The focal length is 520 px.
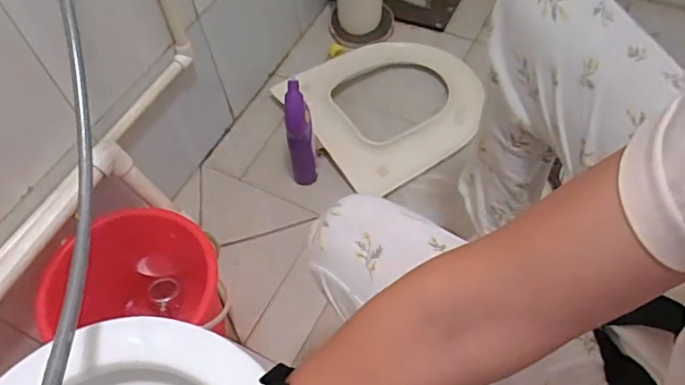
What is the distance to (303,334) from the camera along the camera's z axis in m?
0.929

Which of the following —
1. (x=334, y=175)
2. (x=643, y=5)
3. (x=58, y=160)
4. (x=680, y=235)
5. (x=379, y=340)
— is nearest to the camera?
(x=680, y=235)

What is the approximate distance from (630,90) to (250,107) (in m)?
0.849

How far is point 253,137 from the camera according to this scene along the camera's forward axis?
48.01 inches

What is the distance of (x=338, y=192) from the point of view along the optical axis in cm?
109.0

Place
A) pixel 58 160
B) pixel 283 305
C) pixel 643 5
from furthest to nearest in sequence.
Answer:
pixel 643 5, pixel 283 305, pixel 58 160

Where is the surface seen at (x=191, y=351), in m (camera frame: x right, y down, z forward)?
(-0.150, 0.158, 0.499)

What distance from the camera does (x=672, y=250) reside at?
0.756ft

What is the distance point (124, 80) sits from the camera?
925 millimetres

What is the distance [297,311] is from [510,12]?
1.985 feet

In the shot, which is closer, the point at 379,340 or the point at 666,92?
the point at 379,340

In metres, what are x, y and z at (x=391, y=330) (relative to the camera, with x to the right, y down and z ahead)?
(0.029, 0.082, 0.302)

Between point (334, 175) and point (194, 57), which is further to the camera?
point (334, 175)

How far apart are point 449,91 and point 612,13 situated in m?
0.680

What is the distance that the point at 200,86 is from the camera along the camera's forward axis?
1.051m

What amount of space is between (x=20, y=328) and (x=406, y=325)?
770 mm

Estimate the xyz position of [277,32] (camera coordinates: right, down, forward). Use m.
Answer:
(-0.164, -0.391, 1.311)

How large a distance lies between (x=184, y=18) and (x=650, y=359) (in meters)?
0.857

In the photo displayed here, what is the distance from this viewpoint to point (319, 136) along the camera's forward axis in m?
1.110

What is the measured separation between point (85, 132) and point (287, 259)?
52.9cm

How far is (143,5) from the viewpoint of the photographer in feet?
2.794

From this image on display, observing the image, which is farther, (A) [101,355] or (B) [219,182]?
(B) [219,182]

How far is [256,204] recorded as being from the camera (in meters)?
1.112
